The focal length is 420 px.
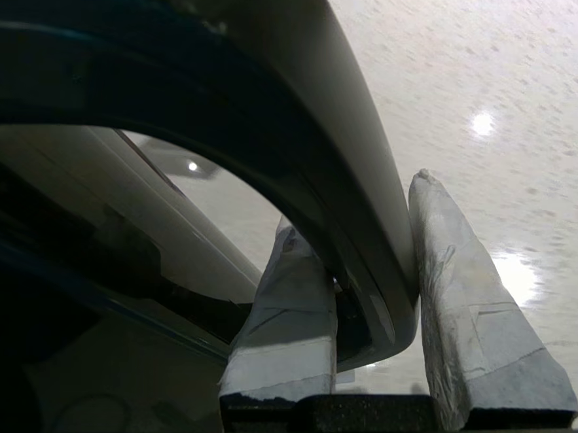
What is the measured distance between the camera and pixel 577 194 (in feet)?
0.765

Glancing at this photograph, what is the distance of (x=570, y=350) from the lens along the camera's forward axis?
0.658ft

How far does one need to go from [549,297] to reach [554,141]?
0.104 meters

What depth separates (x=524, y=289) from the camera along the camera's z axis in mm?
224

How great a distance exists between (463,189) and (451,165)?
20 mm

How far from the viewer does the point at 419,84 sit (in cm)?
31.6

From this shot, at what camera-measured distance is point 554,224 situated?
0.232 meters

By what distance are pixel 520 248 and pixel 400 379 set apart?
0.343 feet

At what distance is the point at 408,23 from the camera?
0.346m

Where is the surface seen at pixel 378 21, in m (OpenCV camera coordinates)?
(0.079, -0.171, 0.361)

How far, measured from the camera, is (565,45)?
279mm

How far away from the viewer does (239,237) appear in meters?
0.295

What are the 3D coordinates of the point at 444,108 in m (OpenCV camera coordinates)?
(0.115, -0.080, 0.297)

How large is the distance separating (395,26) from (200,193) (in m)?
0.216

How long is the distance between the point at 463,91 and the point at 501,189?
87 mm

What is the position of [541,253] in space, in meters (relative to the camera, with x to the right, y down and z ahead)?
(0.146, 0.022, 0.228)

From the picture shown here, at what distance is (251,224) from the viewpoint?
0.978 ft

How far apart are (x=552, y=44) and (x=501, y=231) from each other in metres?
0.153
